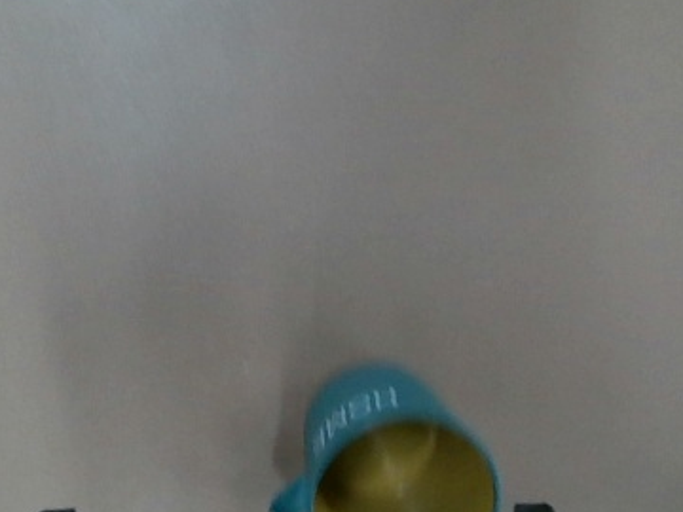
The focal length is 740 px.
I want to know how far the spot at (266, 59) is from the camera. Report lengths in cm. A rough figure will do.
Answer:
37 cm, roughly.
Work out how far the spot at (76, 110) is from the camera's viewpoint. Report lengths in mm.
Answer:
It's 359 mm away.
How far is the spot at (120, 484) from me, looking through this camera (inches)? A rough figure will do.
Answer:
Looks like 15 in.
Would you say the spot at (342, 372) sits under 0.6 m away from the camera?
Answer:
Yes.
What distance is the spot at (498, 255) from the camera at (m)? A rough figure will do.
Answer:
Close to 0.39 m.
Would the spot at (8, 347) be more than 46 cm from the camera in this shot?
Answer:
No.
